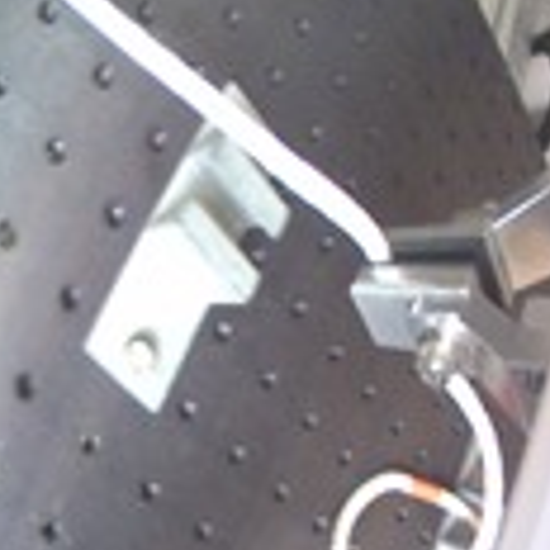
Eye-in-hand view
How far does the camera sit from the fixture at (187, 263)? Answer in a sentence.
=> Seen from the camera, the fixture at (187, 263) lies at a depth of 15.3 centimetres.
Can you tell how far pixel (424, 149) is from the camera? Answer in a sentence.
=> The range from the camera to pixel (424, 149) is 24.9 centimetres.
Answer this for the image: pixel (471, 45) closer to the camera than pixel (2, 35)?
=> no
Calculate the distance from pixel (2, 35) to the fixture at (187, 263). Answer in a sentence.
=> The estimated distance from the fixture at (187, 263) to pixel (2, 35) is 8.0 centimetres.
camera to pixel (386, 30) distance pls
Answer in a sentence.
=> Looking through the camera, pixel (386, 30) is about 23.5 centimetres away.
